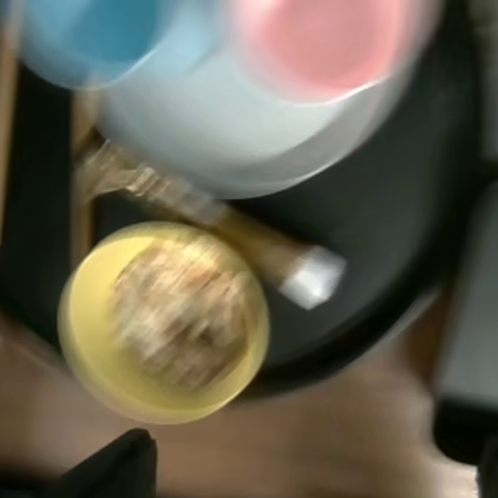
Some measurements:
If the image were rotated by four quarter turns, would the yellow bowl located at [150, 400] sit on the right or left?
left

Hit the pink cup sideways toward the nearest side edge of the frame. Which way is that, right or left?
right

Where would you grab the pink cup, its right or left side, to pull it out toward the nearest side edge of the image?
right

